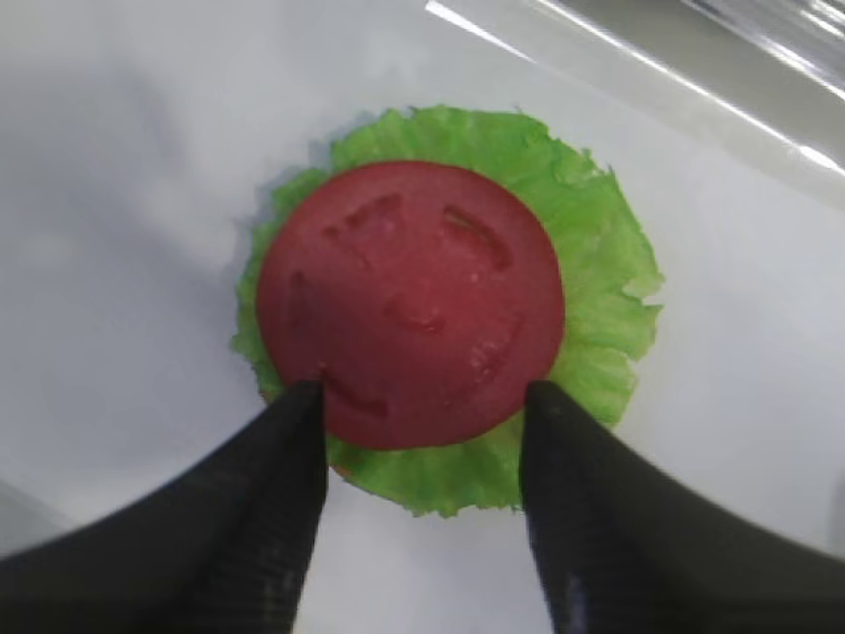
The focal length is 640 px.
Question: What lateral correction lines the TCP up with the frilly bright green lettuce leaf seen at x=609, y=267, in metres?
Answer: 0.053 metres right

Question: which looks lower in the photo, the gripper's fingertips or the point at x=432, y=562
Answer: The point at x=432, y=562

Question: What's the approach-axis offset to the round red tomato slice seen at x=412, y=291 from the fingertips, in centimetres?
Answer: About 6.0 centimetres

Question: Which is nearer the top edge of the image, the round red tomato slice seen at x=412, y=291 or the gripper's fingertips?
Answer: The round red tomato slice seen at x=412, y=291

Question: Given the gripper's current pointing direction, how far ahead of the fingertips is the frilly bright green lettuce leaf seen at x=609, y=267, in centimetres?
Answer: About 7.5 centimetres

